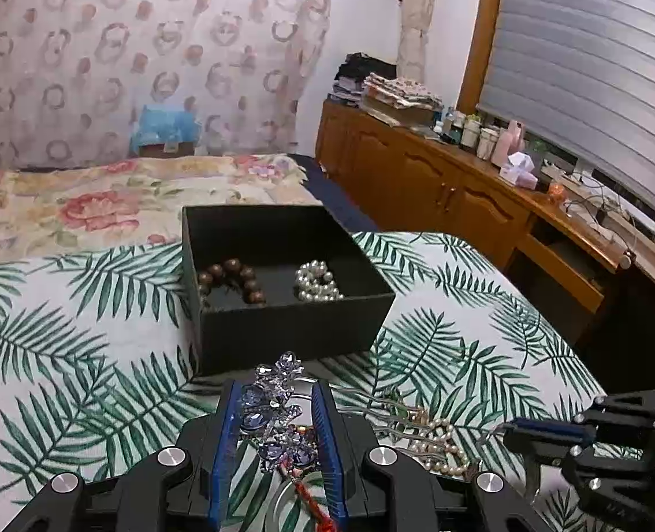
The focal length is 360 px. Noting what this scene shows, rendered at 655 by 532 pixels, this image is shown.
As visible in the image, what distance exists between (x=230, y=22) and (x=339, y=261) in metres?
1.962

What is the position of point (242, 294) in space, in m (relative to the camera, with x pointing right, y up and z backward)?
(-0.068, -0.022, -0.279)

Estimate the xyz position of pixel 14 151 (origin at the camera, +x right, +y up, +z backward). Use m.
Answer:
(-1.678, 0.704, -1.315)

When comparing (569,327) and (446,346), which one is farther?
(569,327)

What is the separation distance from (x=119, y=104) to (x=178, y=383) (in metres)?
1.962

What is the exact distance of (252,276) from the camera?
0.922 ft

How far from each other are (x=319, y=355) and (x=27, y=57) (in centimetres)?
209.0

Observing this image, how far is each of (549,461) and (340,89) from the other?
2.281 meters

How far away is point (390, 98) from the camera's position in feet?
5.407

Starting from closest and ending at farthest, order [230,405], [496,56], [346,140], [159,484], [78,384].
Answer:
[159,484] → [230,405] → [78,384] → [496,56] → [346,140]

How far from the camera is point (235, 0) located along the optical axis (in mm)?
1538

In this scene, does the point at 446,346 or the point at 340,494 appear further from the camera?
the point at 446,346

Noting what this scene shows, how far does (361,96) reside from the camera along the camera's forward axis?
74.53 inches

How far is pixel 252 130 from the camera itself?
2014mm

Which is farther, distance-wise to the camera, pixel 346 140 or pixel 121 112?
pixel 346 140

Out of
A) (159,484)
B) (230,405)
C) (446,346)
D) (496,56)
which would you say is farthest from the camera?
(496,56)

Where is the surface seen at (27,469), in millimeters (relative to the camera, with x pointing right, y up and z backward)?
(-160, -108, -116)

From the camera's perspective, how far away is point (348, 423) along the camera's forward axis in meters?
0.091

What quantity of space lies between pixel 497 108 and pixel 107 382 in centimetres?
204.5

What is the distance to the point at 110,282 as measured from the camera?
0.254 metres

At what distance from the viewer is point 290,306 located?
7.88 inches

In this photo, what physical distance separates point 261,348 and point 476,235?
1.321m

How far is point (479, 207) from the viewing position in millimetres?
1323
